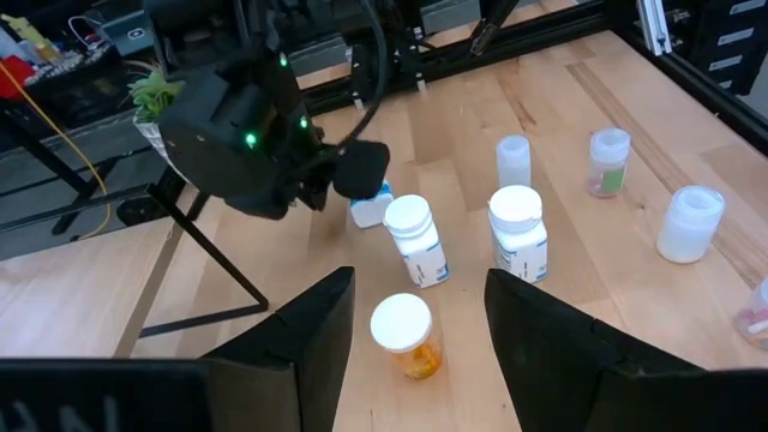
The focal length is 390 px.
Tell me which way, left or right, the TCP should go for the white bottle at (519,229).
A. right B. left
A
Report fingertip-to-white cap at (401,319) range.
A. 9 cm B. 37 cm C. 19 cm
C
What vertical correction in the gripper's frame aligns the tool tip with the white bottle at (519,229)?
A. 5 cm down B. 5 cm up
A
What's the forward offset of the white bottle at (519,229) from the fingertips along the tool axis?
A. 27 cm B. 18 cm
B
